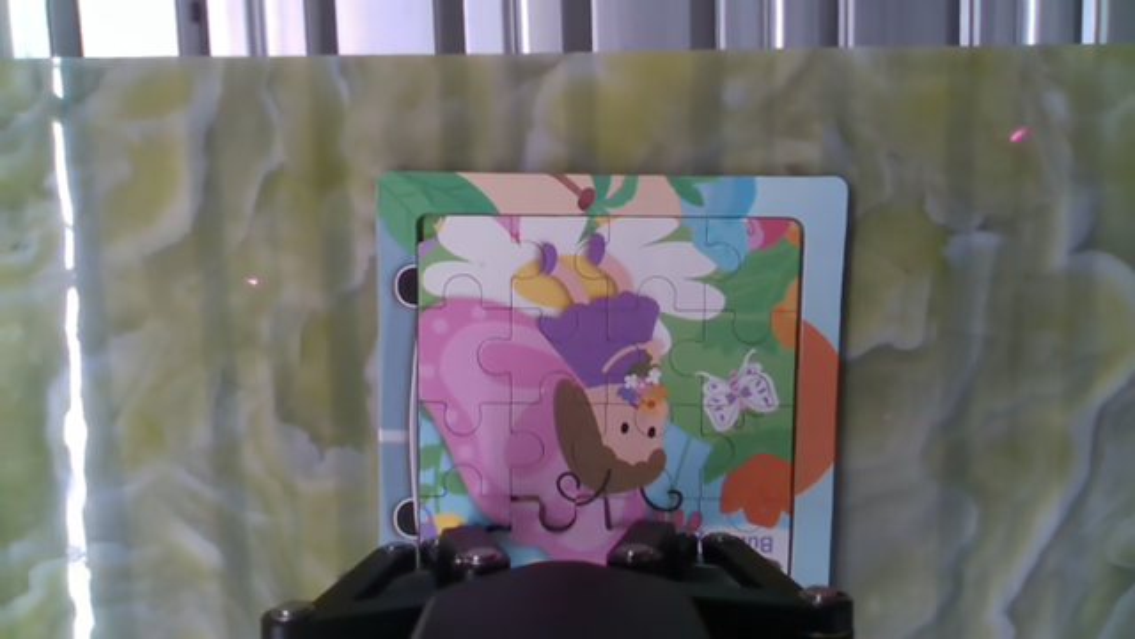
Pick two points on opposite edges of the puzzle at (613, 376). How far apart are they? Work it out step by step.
Physical size ≈ 13.8 cm
Opposite edges: (413, 375), (835, 379)
Apparent size = sqrt((835 - 413)^2 + (379 - 375)^2) = 422 px
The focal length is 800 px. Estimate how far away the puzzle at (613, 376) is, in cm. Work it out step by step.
Distance from the camera = focal length * physical size / apparent size = 800 * 13.8 / 422 = 26.2 cm
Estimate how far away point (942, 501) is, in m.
0.27
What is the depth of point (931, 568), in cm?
27.3
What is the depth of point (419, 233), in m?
0.26
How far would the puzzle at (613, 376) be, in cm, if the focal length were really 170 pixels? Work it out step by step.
Distance from the camera = focal length * physical size / apparent size = 170 * 13.8 / 422 = 5.6 cm
